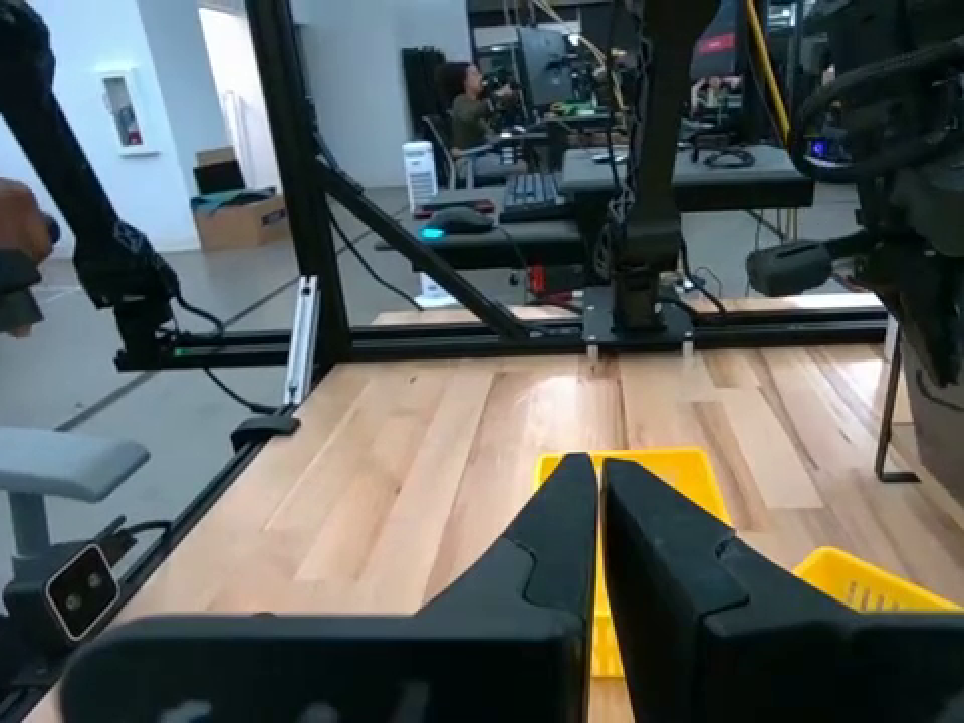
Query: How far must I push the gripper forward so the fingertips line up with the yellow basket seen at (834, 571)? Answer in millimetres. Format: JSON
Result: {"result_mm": 182}
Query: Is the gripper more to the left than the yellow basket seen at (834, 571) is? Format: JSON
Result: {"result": true}
